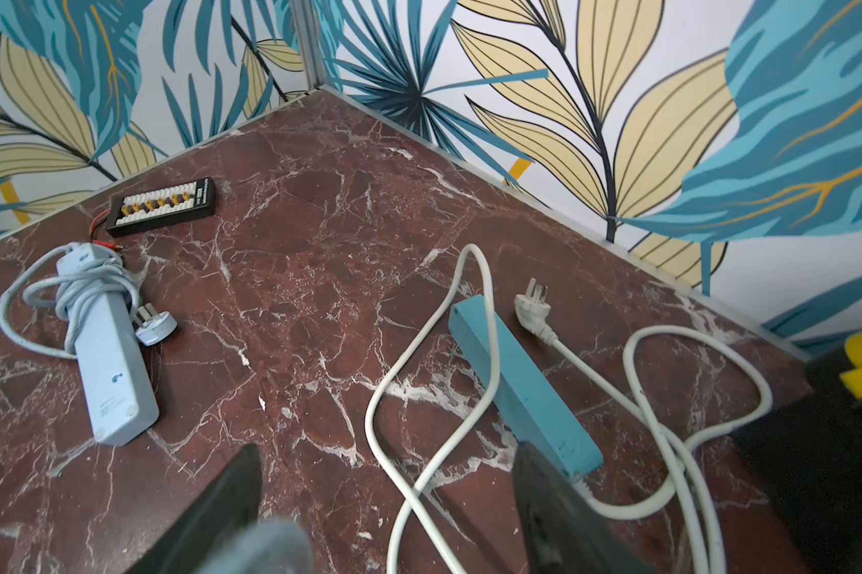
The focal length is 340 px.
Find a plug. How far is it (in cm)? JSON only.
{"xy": [156, 324], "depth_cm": 36.7}
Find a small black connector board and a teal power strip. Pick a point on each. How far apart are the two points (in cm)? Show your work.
Small black connector board: at (170, 206), depth: about 50.1 cm
Teal power strip: at (537, 413), depth: about 26.9 cm
Gap across the image: about 47.2 cm
Depth gap = 50.1 - 26.9 = 23.2 cm
Straight-line distance = sqrt(gap across the image^2 + depth gap^2) = sqrt(47.2^2 + 23.2^2) = 52.6 cm
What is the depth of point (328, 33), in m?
0.693
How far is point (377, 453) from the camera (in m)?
0.291
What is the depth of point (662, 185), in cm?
38.1
